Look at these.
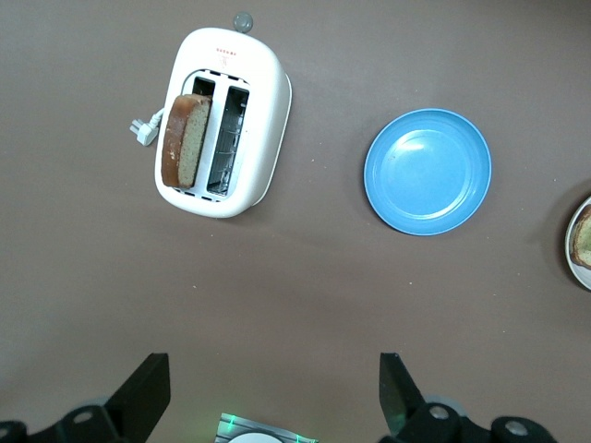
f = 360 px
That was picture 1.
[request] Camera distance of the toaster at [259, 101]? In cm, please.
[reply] 41.7
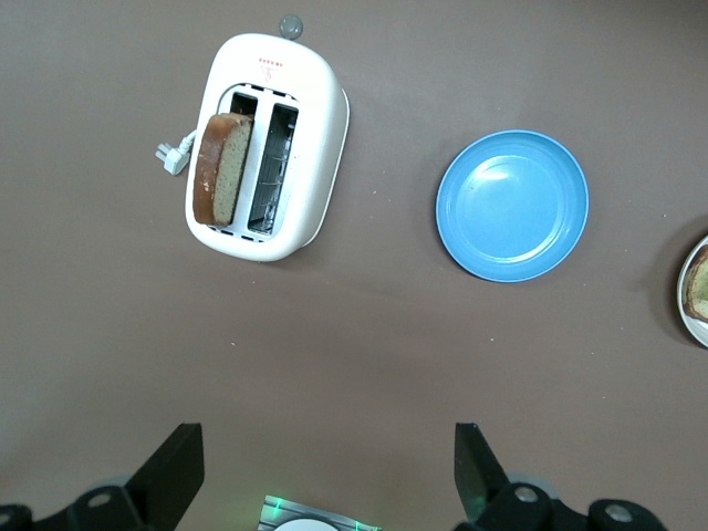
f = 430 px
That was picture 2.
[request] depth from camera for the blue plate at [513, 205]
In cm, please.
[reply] 57.2
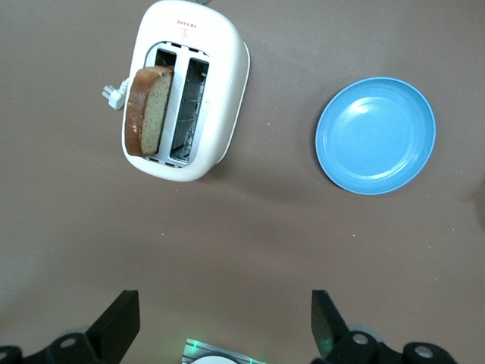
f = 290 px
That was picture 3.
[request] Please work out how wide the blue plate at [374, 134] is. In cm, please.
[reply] 19.8
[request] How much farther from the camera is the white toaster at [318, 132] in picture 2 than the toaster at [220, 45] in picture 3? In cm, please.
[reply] 7.4
